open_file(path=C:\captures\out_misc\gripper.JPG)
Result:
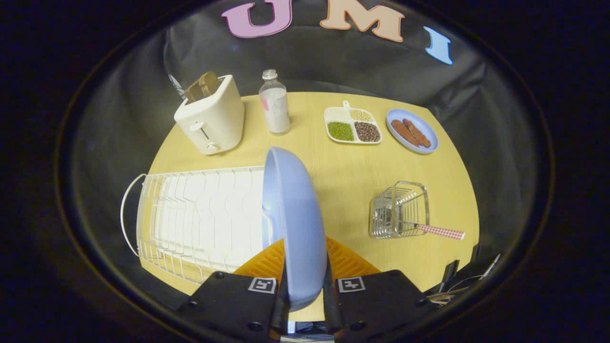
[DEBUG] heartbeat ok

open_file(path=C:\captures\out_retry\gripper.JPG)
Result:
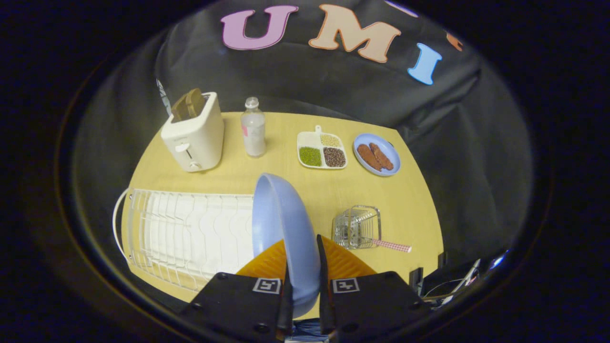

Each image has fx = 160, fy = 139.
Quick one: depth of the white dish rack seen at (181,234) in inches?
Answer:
About 10 inches.
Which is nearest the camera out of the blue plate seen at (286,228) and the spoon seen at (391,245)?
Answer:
The blue plate is closer.
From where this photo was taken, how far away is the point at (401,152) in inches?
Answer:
24 inches or so.
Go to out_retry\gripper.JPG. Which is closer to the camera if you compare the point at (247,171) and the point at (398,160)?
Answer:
The point at (247,171) is in front.
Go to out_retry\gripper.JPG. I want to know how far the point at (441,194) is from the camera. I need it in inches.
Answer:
The depth is 29 inches.
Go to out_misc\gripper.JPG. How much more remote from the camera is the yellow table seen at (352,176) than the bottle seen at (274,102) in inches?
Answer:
Close to 2 inches.
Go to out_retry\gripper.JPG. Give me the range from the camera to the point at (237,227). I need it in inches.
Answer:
Approximately 12 inches.
